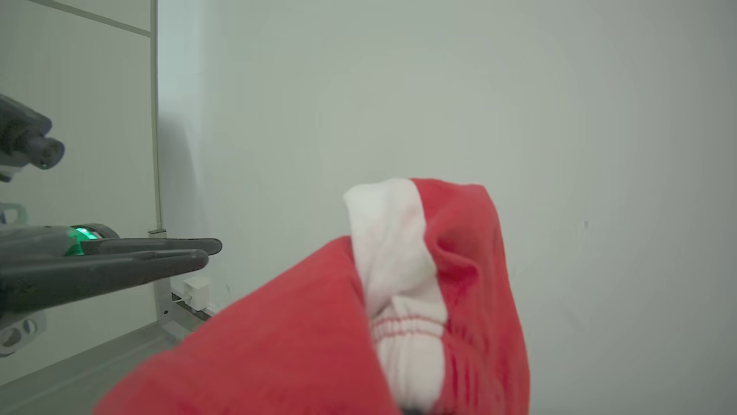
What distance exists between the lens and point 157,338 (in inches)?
36.24

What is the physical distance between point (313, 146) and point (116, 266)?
573 mm

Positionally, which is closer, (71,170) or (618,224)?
(618,224)

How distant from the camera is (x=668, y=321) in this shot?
0.395 m

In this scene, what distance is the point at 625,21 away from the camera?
359 mm

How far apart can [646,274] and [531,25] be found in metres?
0.423

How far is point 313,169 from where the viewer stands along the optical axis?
678 millimetres

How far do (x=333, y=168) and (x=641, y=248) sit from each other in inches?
22.83

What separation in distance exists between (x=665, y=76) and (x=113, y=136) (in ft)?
3.641

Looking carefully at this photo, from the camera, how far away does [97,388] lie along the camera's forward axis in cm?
71.6

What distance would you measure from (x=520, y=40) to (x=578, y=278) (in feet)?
1.303

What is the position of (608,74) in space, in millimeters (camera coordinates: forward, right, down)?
(382, 357, -229)

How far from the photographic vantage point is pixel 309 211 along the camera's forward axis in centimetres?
70.8

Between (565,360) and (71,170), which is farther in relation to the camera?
(71,170)

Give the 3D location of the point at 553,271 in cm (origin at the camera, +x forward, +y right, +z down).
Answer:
(46.5, 32.3, 6.8)

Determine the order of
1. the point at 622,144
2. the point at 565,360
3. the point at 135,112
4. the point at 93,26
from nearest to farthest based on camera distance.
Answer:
the point at 622,144 < the point at 565,360 < the point at 93,26 < the point at 135,112

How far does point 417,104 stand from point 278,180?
40.7 centimetres

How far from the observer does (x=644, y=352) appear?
0.417 m

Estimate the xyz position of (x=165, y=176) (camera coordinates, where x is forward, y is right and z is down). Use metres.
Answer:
(1.017, -0.733, -0.202)

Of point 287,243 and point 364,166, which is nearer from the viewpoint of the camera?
point 364,166

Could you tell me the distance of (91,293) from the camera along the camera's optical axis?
13.3cm

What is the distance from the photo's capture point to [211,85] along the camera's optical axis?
2.639 ft

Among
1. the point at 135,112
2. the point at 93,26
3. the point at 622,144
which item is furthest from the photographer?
the point at 135,112
